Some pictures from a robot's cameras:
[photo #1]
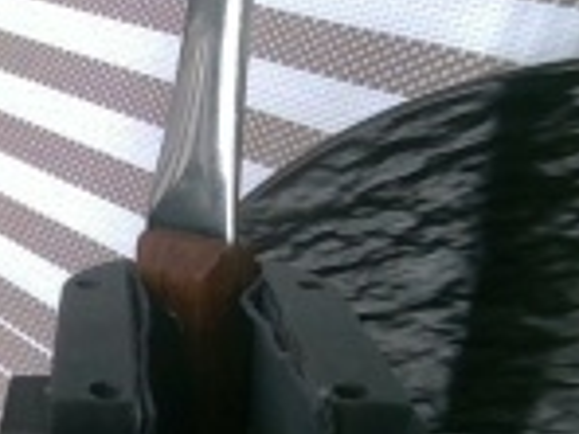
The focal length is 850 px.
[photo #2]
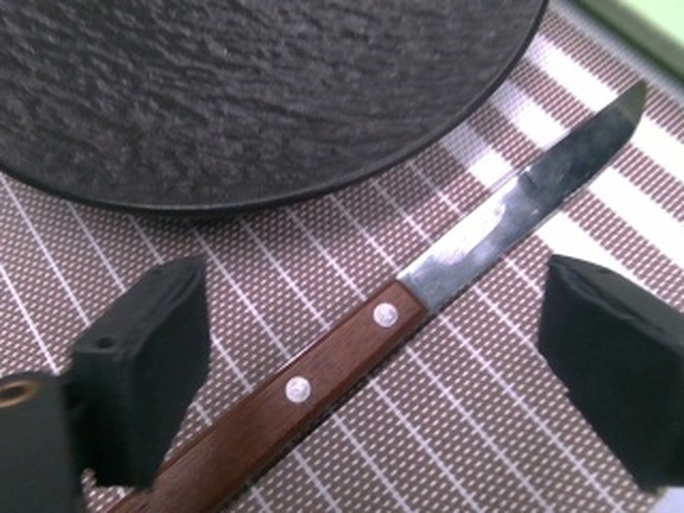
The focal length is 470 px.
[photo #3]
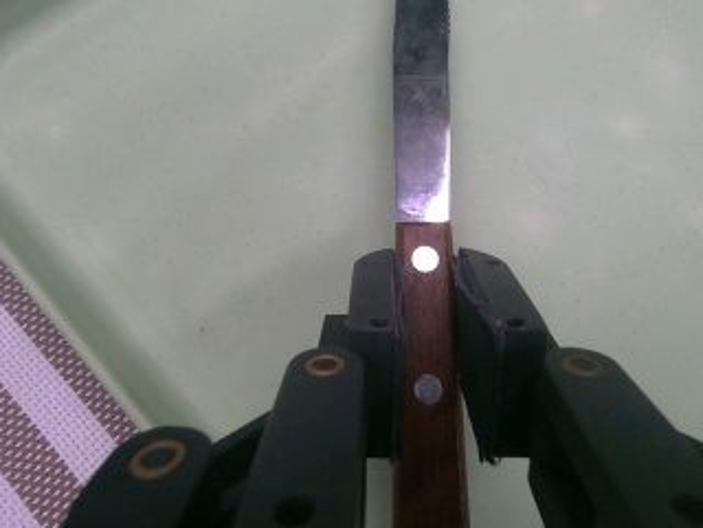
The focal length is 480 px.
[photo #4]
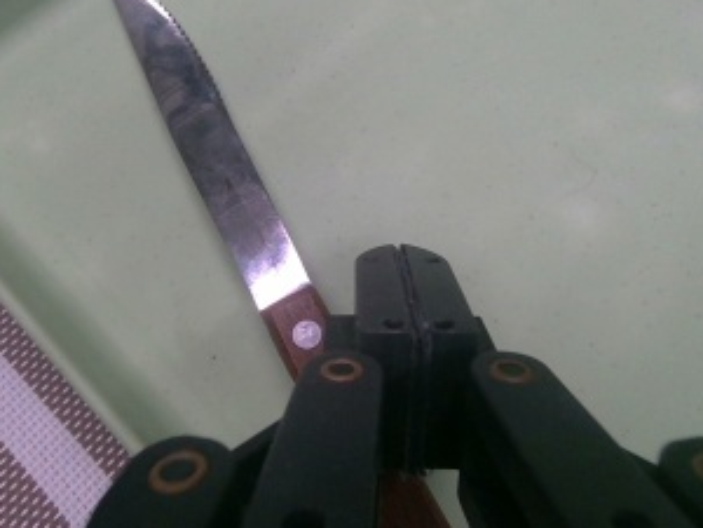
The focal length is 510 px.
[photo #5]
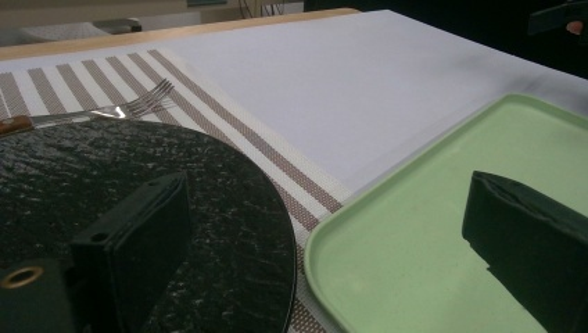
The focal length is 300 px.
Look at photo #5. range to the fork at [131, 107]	26.2cm
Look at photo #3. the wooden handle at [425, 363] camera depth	8.8cm
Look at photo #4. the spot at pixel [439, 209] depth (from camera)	12.4cm
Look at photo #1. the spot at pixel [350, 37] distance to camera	19.1cm
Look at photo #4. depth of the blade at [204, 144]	12.6cm
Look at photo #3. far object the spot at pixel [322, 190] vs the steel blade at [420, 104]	the spot at pixel [322, 190]
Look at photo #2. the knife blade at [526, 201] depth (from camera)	13.6cm
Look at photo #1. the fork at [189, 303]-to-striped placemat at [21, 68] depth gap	14.6cm
